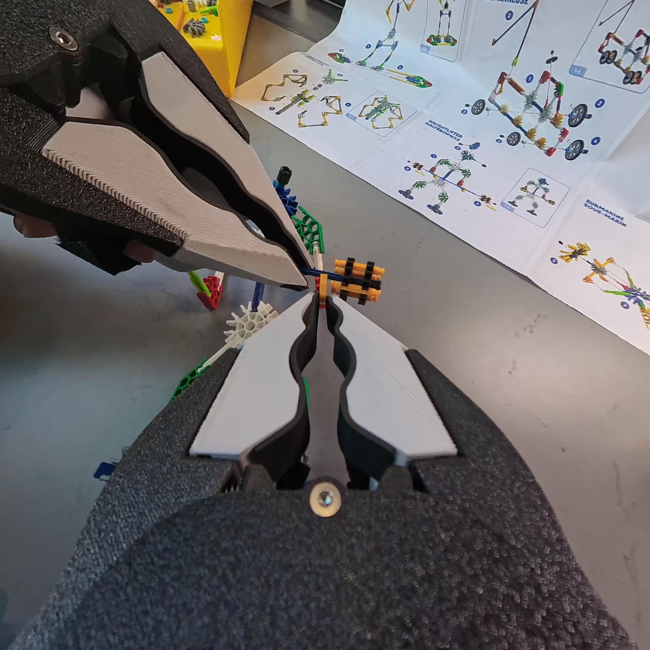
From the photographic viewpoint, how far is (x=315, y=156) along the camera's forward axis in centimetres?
28.0

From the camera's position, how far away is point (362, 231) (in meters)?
0.24

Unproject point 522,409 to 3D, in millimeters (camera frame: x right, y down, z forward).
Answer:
(134, 57, 184)

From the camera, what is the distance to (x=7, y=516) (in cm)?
14.5

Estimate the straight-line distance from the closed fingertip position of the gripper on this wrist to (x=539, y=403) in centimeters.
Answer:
16.5

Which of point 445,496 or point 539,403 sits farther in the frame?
point 539,403

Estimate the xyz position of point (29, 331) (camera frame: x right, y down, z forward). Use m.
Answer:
(-0.203, 0.005, 0.187)

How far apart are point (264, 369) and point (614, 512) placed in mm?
226

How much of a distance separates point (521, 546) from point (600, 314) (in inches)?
10.09

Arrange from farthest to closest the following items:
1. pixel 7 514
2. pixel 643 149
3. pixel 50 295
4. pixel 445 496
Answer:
pixel 643 149
pixel 50 295
pixel 7 514
pixel 445 496

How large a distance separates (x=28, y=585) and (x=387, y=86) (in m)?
0.52

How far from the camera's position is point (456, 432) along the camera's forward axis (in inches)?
2.70

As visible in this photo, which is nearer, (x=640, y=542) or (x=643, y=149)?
(x=640, y=542)

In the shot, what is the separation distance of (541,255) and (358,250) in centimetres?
16.2

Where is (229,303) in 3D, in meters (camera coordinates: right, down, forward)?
(-0.072, -0.016, 0.205)

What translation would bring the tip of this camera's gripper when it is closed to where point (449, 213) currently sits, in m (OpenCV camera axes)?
(0.117, -0.091, 0.104)

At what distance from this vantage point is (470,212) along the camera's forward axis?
0.846ft

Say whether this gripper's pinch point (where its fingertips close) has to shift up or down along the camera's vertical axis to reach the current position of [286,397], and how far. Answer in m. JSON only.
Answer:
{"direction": "down", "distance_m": 0.035}

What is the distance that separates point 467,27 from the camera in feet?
0.95

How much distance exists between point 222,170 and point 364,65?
14.51 inches

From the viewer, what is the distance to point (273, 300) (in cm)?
20.8

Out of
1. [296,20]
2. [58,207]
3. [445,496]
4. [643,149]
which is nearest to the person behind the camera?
[445,496]

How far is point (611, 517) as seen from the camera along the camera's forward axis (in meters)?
0.16

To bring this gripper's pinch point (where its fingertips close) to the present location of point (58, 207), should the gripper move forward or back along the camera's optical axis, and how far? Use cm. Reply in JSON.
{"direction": "back", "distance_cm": 7.6}

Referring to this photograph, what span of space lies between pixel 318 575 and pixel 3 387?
23.8 centimetres

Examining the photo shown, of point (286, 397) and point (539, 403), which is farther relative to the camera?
point (539, 403)

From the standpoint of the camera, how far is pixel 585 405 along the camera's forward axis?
18.8 cm
